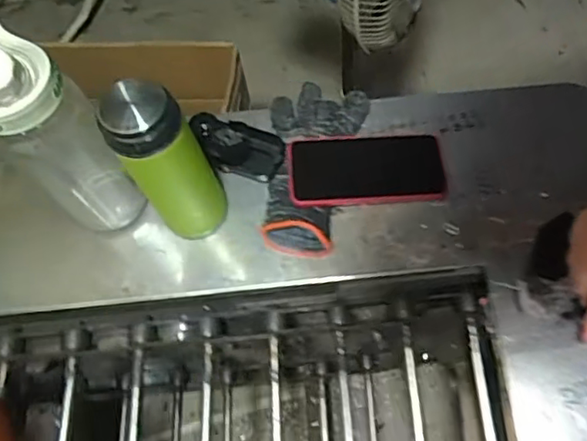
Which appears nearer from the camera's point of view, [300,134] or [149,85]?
[149,85]

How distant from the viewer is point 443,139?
643 mm

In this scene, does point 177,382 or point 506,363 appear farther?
point 177,382

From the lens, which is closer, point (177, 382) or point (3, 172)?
point (3, 172)

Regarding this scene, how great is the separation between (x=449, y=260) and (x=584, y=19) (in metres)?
1.297

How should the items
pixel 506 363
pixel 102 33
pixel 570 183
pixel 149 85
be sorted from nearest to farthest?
pixel 149 85 → pixel 506 363 → pixel 570 183 → pixel 102 33

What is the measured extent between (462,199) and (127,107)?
0.342m

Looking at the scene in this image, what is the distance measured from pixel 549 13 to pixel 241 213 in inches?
55.55

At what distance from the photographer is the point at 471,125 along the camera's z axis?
2.130 ft

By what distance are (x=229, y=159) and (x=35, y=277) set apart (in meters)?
0.217

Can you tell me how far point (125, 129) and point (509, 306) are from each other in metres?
0.372

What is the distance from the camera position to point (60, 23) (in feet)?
5.462

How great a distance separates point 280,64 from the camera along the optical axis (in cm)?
151.2

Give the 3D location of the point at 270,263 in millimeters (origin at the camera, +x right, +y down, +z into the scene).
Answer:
(-22, 41, 606)

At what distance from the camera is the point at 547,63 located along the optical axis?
1553 millimetres

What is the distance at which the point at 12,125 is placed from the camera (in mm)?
453

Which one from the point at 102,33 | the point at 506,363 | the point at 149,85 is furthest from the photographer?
the point at 102,33

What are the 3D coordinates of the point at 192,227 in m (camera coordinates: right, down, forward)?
(-0.099, 0.006, 0.615)

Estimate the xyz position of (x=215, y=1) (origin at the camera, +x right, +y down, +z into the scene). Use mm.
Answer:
(-205, -577, 1576)

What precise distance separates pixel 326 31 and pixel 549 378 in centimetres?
134.2

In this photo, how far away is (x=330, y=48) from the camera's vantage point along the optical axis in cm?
173.3

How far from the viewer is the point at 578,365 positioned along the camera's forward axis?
1.716 feet

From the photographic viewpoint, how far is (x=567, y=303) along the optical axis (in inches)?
19.79
